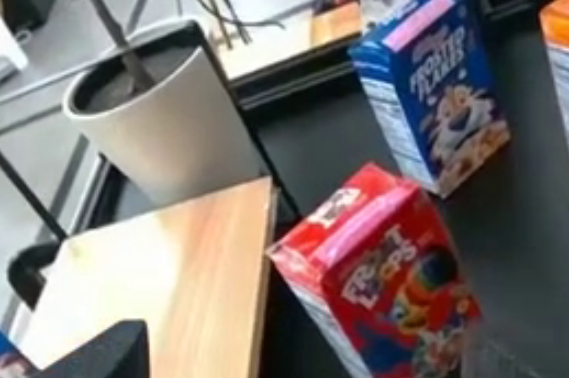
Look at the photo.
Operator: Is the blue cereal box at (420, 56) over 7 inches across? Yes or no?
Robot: no
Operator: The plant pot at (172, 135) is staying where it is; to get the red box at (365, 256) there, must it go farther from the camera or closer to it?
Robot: farther
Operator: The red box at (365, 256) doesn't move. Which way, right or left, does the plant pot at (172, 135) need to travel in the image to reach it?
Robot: right
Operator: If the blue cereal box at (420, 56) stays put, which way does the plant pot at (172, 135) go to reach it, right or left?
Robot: right
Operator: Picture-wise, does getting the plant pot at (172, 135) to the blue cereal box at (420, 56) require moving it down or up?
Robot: up
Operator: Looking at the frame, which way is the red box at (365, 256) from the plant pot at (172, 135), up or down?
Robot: down
